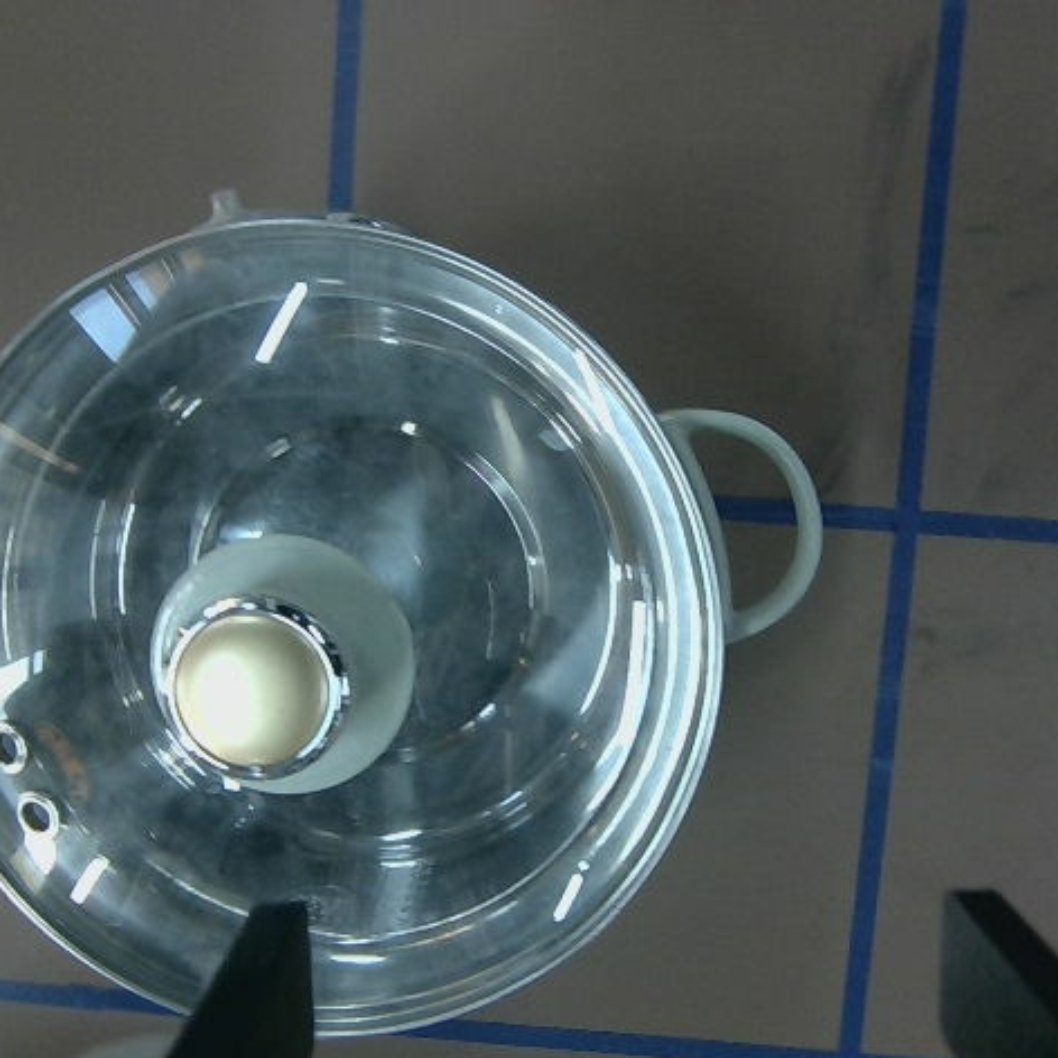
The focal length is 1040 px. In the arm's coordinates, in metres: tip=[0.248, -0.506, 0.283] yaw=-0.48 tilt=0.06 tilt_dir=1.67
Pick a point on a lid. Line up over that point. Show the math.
Lid: at (328, 386)
Going straight down, the gripper lands at: (599, 698)
Offset right in the picture ~ -0.087 m
Offset up in the picture ~ 0.102 m
Picture right, in the arm's axes = (cos(yaw), sin(yaw)) = (cos(-0.48), sin(-0.48)) = (0.887, -0.462)
Picture up, in the arm's axes = (-sin(yaw), cos(yaw)) = (0.462, 0.887)
Move = offset right * picture right + offset up * picture up = -0.087 * (0.887, -0.462) + 0.102 * (0.462, 0.887) = (-0.030, 0.131) m
New position = tip + move = (0.248, -0.506) + (-0.030, 0.131) = (0.218, -0.375) m
Length of the move = sqrt((-0.030)**2 + 0.131**2) = 0.134 m
Lined up before moving (within 0.02 m)? 0.134 >= 0.02, so no
